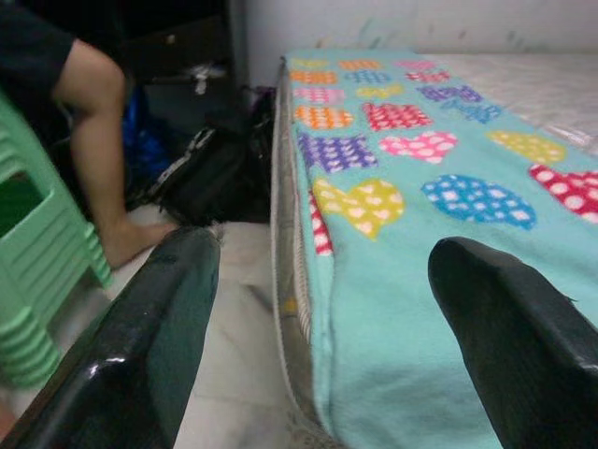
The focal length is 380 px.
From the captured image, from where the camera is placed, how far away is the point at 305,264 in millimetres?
377

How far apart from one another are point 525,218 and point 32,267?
0.811m

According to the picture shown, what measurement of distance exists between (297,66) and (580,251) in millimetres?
953

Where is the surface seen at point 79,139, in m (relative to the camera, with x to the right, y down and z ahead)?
(-0.505, -0.185, 0.867)

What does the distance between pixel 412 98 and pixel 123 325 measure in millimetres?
913

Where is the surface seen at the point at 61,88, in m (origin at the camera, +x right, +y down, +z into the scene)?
(-0.504, -0.278, 0.799)

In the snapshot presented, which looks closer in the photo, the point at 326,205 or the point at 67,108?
the point at 326,205

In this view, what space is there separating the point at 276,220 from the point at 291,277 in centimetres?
18.0

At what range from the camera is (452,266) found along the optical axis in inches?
3.67

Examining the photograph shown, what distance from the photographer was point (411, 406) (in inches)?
10.62

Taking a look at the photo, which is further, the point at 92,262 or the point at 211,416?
the point at 92,262

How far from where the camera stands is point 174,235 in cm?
9.1

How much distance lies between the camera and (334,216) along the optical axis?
43.0 cm

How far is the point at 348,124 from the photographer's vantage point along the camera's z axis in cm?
71.6

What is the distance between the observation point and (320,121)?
2.413 ft

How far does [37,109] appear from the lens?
0.775m

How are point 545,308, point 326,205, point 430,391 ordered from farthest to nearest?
point 326,205 → point 430,391 → point 545,308

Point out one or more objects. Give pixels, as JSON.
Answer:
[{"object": "black bag", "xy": [201, 178]}]
